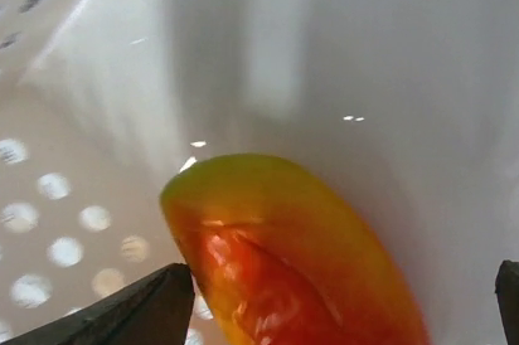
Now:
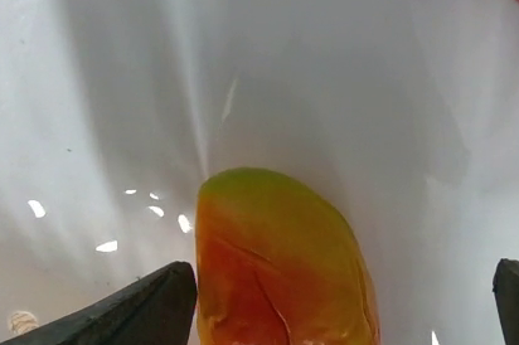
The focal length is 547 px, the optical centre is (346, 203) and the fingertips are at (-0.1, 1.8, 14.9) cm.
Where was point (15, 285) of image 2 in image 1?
[133, 209]
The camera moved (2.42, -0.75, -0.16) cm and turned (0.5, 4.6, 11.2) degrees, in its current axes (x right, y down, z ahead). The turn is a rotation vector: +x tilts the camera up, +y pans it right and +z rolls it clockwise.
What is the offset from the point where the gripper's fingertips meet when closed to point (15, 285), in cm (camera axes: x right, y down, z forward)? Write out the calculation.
Match in image 1: (133, 209)
Lens distortion: small
Without the rotation = (133, 209) rotated by (-0.5, -4.6, -11.2) degrees = (87, 261)
Shift in x = 87 - 15 = 72 px
Pixels from centre = 87 - 346 = -259 px
Depth = (focal length * move right - pixels from centre * move ahead) / shift = (547 * 2.42 - (-259) * (-0.16)) / 72 = (1323.74 - 41.44) / 72 = 1282.3 / 72 = 17.8 cm
Right of the camera = (x - centre x) * depth / focal length = (15 - 346) * 17.8 / 547 = -10.8 cm
Down from the camera = (y - centre y) * depth / focal length = (285 - 203) * 17.8 / 547 = 2.7 cm
Offset = (right, down, depth) - fingertips = (-10.8, 2.7, 17.8) - (-0.1, 1.8, 14.9) = (-10.7, 0.9, 2.9) cm
Would closing now pinch that exact spot? no
